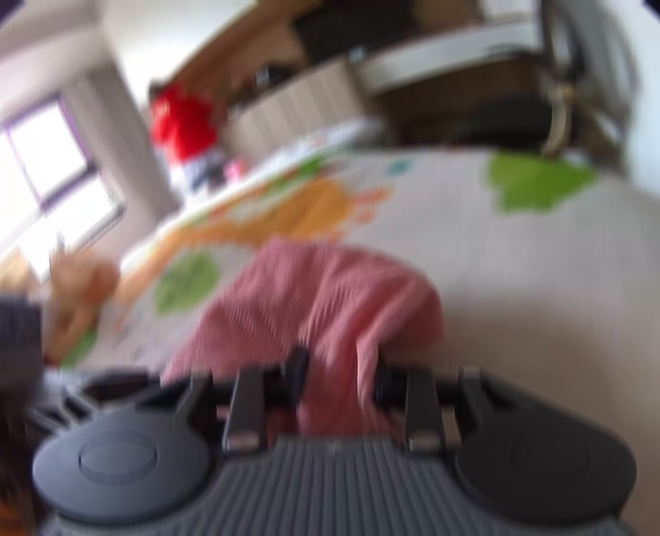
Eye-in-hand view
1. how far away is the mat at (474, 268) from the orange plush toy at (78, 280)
Approximately 2.6 feet
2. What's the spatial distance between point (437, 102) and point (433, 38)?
Approximately 1.7 feet
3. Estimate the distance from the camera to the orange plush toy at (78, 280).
Approximately 1.8 feet
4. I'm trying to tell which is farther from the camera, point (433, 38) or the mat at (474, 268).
Point (433, 38)
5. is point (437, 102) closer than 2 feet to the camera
No
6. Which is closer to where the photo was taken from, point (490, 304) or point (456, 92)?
Point (490, 304)
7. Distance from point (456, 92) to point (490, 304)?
Approximately 5.7 feet
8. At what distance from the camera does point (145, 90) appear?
Approximately 4.9 feet
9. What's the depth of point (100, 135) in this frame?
Approximately 6.1 feet
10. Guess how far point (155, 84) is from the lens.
Approximately 4.7 feet
